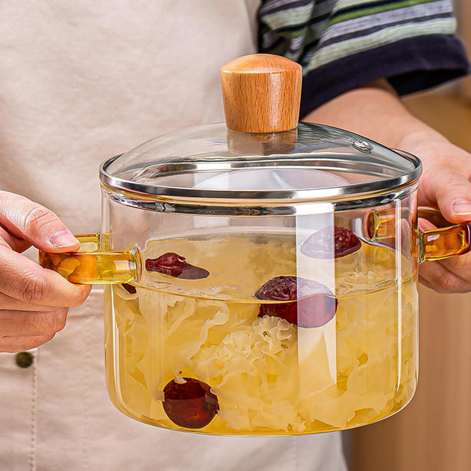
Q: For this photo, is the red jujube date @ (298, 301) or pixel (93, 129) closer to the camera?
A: the red jujube date @ (298, 301)
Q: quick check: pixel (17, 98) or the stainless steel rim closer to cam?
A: the stainless steel rim
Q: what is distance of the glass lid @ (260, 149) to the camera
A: 59.1 centimeters
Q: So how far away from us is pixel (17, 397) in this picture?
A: 87.0 centimeters
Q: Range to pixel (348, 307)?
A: 57.5 centimeters
